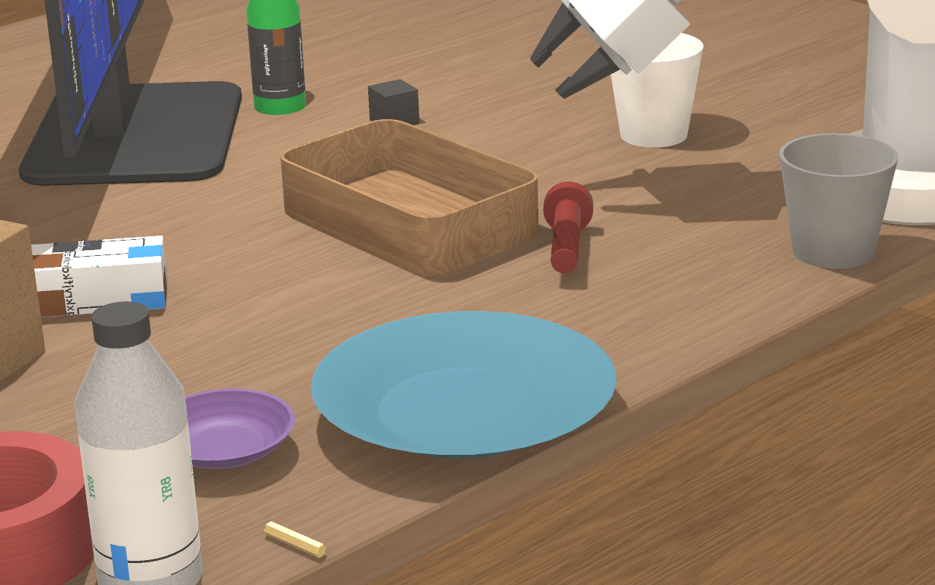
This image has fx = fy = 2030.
- distance camera the block @ (394, 102)
Report lengths in m. A rough figure will do. Number only.
= 1.8
- how much further back is the spot at pixel (830, 229) compared to the spot at pixel (177, 575)
Report lengths in m. A rough figure will do. Number only.
= 0.3
- What distance separates the spot at pixel (36, 468) from the camera in m? A rough figure will do. Number only.
= 1.2
- Depth reading at the tray @ (415, 187) in m? A rough figure will do. Number only.
= 1.6
- Say which is nearer to the lens: the spot at pixel (196, 392) or the cup @ (659, 96).
= spot at pixel (196, 392)
- Please report the distance between the lens and the spot at pixel (359, 143). Report lengths in m. A rough figure will do. Number only.
= 1.6
